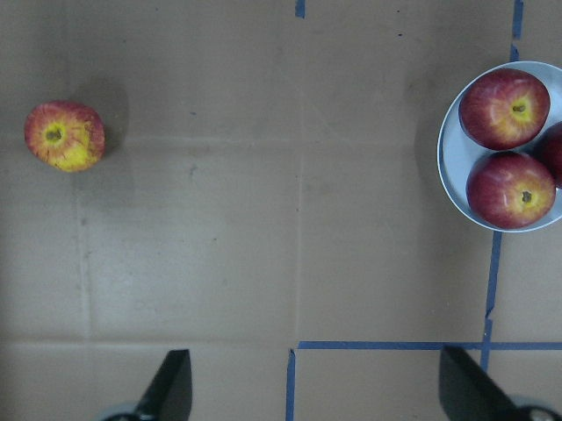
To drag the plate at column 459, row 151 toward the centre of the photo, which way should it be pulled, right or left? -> left
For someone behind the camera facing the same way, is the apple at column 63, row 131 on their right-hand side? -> no
